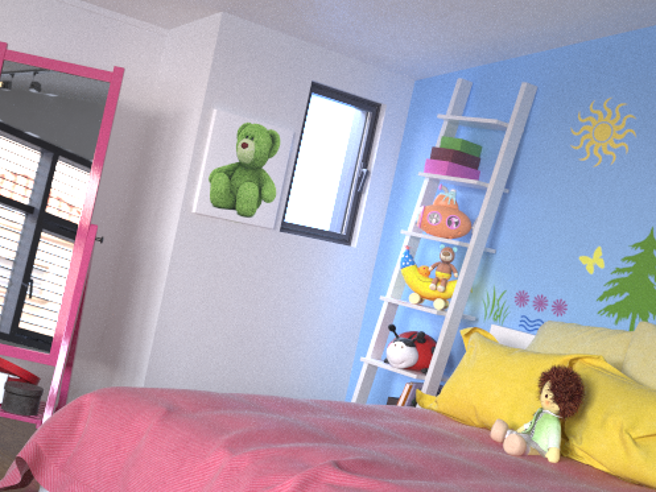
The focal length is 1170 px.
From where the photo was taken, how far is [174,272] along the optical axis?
16.0ft

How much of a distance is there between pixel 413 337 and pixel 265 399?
139 cm

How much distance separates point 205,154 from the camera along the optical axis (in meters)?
4.87

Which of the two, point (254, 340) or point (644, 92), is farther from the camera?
point (254, 340)

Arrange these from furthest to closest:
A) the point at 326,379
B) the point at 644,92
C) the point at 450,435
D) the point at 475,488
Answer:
1. the point at 326,379
2. the point at 644,92
3. the point at 450,435
4. the point at 475,488

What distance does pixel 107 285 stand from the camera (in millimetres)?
5078

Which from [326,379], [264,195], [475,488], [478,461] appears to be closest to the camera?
[475,488]

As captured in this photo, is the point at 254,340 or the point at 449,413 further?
the point at 254,340

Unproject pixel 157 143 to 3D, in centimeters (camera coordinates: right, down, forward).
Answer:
(-73, -44, 502)

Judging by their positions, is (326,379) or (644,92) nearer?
(644,92)

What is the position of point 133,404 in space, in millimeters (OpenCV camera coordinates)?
(-581, 474, 3463)

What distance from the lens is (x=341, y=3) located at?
4.68 m

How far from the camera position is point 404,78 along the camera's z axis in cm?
561

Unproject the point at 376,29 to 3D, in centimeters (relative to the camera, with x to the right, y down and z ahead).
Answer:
(20, -91, 497)

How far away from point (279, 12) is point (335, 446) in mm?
2207

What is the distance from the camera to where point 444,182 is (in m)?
5.36

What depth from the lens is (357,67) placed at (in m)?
5.39

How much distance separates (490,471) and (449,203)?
75.0 inches

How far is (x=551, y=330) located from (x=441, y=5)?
1348mm

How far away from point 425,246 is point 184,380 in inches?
51.5

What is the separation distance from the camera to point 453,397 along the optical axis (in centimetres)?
433

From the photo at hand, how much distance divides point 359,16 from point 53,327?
5.82 ft

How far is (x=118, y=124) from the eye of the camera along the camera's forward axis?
4.99 metres
